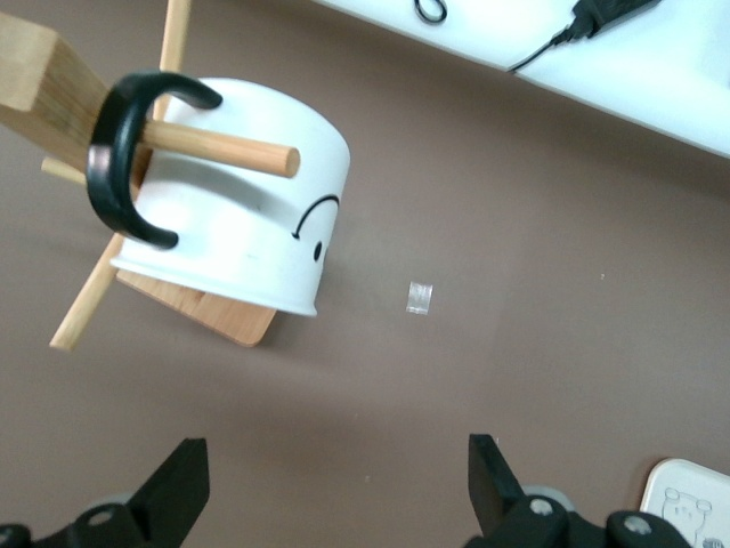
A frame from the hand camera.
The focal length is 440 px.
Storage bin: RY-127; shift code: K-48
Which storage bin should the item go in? It should go in storage bin RY-127.
Who's closer to the camera, the white smiley-faced cup seen at (246, 218) or the surface at (34, 454)? The white smiley-faced cup seen at (246, 218)
The white smiley-faced cup seen at (246, 218) from the wooden rack peg seen at (218, 146), distance? Answer in inches. 1.6 in
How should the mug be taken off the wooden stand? Grip it firmly and slide its handle off the peg.
Tell me if the wooden rack peg seen at (218, 146) is nearer to the camera than 8.5 in. Reply YES or NO. YES
What's the distance to the surface at (694, 226) from the camera position? Answer in inches. 20.7 in
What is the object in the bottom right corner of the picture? A white item with a bear drawing
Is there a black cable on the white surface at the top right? Yes, there is.
